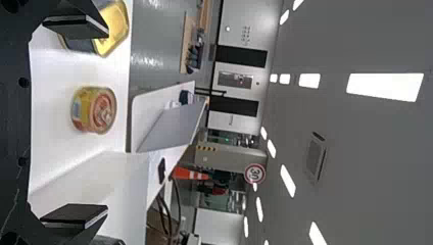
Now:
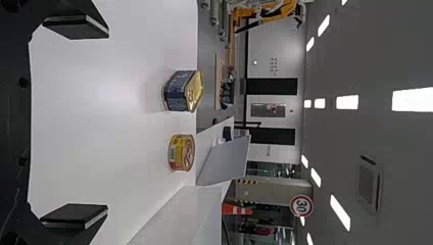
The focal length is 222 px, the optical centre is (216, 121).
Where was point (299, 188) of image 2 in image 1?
[255, 157]
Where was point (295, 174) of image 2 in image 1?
[254, 144]
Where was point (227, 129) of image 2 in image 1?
[184, 93]
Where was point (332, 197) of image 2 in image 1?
[283, 167]
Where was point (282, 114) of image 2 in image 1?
[248, 86]
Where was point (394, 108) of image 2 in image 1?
[348, 91]
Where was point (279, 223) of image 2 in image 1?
[234, 187]
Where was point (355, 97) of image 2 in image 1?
[317, 76]
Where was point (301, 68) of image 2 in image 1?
[272, 41]
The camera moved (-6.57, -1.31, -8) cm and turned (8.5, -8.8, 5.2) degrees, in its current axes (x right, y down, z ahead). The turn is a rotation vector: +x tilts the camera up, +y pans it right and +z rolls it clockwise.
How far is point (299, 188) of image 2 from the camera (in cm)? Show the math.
Match in image 1: (255, 157)
Lens distortion: small
Without the rotation = (255, 157) rotated by (-8.5, 8.8, -5.2) degrees = (299, 189)
Disparity in y = 189 - 188 = 1 px, too small to triangulate
Depth by eye ~ 805.9 cm
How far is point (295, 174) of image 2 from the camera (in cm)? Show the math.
Match in image 1: (254, 144)
Lens distortion: small
Without the rotation = (254, 144) rotated by (-8.5, 8.8, -5.2) degrees = (296, 174)
Disparity in x = 296 - 295 = 1 px, too small to triangulate
Depth by eye ~ 1118.3 cm
